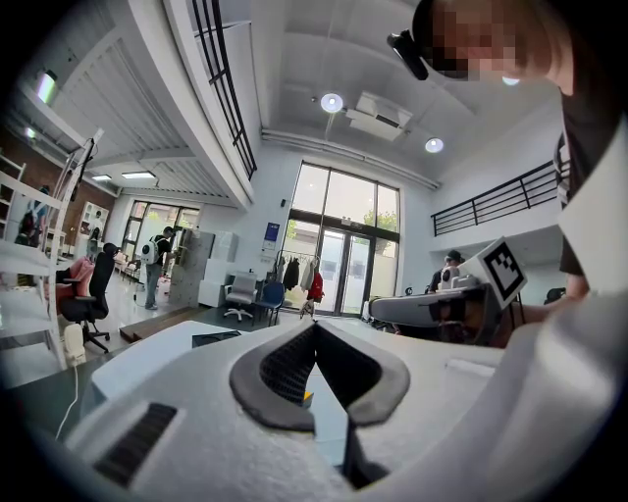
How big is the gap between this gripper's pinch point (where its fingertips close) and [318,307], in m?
4.185

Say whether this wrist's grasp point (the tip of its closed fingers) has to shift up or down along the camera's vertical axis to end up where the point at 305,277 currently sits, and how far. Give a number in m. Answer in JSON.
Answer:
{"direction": "down", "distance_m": 0.692}

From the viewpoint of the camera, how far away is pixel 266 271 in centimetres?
353.9

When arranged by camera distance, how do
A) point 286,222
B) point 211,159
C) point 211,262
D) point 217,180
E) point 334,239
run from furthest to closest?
point 334,239 > point 286,222 > point 211,262 > point 217,180 > point 211,159

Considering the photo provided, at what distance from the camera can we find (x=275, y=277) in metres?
3.449

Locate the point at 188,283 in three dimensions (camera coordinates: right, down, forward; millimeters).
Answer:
(-2939, 842, 2799)

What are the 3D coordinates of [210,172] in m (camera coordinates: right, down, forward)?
(-1.711, -1.247, 1.980)

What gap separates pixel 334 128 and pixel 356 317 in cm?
595.4

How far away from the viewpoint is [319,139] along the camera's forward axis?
390.1 centimetres

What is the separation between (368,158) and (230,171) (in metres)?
4.121

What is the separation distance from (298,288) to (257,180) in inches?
128.08

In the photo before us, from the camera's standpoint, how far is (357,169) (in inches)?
177.54

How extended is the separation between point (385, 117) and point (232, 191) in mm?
3941

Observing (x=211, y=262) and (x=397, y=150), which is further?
(x=397, y=150)

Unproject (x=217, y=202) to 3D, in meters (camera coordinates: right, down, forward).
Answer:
(-2.616, -1.223, 3.472)

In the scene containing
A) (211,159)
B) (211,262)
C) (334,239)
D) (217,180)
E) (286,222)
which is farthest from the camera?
(334,239)

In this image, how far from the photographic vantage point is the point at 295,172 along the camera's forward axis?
13.433ft

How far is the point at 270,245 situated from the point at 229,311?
5.895 feet

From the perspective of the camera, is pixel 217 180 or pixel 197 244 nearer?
pixel 217 180

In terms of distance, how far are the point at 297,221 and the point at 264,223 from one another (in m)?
0.933

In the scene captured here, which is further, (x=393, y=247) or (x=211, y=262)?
(x=393, y=247)

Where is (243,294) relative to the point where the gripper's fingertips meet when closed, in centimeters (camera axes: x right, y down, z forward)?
(-141.7, 87.7, 259.6)

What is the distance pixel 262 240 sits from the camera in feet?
11.910

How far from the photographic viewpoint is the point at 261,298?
2883 millimetres

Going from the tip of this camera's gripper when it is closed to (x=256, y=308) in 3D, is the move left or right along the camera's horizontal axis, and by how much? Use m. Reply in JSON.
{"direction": "left", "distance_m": 1.342}

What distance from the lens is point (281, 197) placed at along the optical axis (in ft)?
12.770

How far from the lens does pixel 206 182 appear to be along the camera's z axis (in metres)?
2.824
